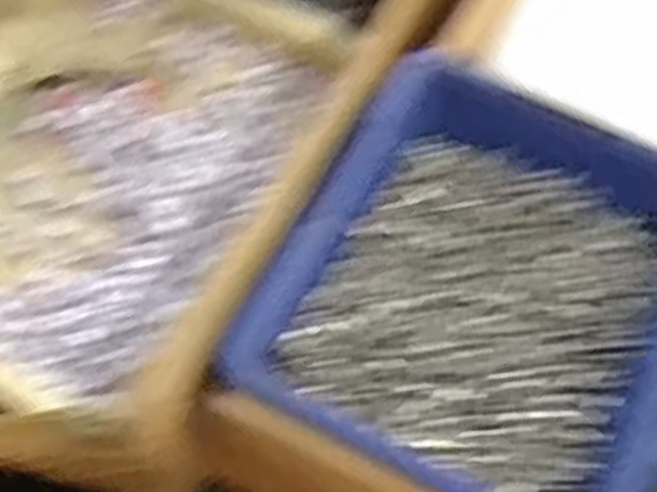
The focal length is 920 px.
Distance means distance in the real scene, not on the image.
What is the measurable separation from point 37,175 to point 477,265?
0.169 meters

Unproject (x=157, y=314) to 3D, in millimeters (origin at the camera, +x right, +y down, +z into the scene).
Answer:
(-58, 24, 315)

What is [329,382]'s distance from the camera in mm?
288

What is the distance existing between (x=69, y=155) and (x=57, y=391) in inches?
4.00

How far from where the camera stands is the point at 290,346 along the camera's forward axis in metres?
0.289

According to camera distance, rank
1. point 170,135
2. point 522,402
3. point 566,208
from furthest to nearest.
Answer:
point 170,135, point 566,208, point 522,402

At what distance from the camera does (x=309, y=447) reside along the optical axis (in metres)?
0.262

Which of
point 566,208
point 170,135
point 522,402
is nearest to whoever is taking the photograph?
point 522,402

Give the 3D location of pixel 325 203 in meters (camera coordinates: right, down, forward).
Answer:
(-0.001, -0.014, 0.294)

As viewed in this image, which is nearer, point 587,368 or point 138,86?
point 587,368

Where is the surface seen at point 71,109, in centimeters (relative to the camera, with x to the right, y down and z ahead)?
(-10.3, -5.4, 37.0)

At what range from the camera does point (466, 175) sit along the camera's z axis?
0.324 metres

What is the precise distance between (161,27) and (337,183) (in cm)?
14.1

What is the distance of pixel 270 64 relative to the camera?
15.14 inches

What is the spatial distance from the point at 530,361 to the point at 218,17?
0.646ft

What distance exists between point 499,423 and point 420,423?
0.025 metres

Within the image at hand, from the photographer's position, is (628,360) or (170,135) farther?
(170,135)

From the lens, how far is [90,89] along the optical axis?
0.377 meters

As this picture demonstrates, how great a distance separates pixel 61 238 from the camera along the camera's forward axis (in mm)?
337

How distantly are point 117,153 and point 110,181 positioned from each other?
0.047 ft

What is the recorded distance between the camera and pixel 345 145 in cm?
30.8

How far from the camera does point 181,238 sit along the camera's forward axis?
334mm
